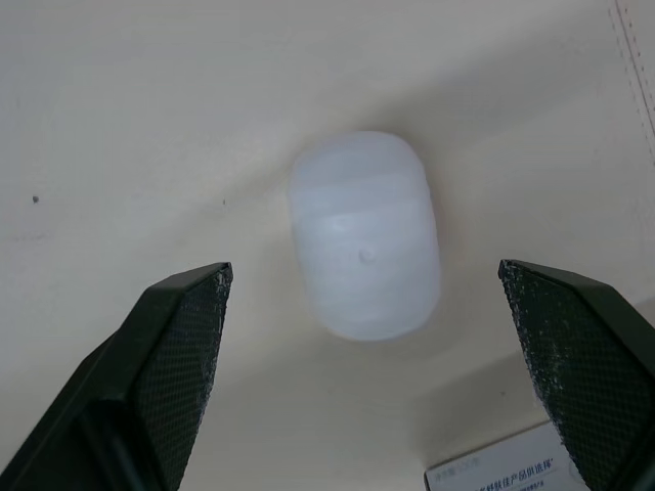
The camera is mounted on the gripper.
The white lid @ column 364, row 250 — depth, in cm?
10.9

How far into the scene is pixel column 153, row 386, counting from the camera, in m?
0.062

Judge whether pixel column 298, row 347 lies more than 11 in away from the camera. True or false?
false

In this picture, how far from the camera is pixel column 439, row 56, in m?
0.125

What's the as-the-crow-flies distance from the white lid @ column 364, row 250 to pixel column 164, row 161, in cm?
7.3

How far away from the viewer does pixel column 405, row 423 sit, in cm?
13.9

